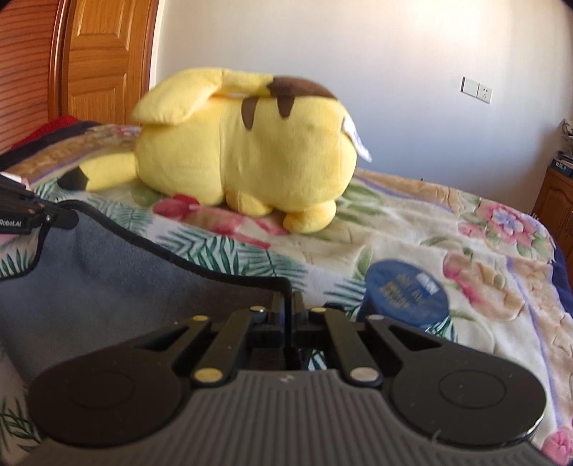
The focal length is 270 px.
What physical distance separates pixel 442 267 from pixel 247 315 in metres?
0.35

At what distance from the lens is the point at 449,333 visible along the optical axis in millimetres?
219

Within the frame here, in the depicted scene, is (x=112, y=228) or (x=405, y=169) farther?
(x=405, y=169)

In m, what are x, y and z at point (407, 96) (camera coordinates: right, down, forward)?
(0.576, -0.675, 1.065)

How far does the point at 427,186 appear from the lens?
1.849 feet

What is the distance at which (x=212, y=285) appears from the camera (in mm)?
180

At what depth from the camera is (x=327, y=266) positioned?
1.021 feet

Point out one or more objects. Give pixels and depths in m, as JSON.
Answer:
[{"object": "grey towel", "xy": [125, 286], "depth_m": 0.180}, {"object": "dark blue cup", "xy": [405, 293], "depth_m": 0.169}]

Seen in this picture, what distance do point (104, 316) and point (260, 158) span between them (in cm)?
27.8

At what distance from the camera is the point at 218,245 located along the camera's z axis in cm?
28.9

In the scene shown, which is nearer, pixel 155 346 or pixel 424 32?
pixel 155 346

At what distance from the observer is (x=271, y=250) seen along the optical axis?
29.6 centimetres

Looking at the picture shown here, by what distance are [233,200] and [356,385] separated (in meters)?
0.36

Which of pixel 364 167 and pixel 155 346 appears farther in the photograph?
pixel 364 167

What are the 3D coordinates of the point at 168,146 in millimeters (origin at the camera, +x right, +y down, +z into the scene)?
(-183, -137, 359)

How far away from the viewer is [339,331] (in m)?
0.08

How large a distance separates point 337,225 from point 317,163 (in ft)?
0.37

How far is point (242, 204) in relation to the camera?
387mm
